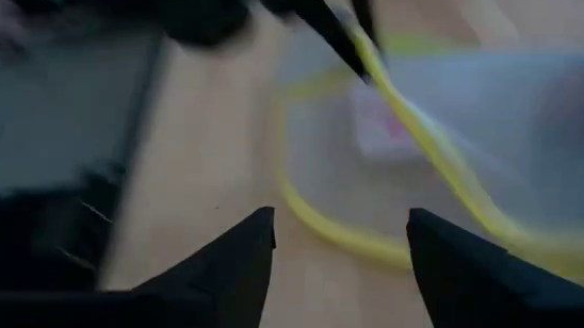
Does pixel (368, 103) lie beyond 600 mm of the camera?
No

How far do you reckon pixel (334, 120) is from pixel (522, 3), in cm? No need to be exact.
Around 31 cm

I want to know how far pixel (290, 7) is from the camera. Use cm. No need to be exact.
Around 20 cm

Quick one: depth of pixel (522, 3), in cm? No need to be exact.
Around 43 cm

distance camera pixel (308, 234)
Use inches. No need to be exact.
Around 11 in

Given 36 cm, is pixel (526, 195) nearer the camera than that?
Yes

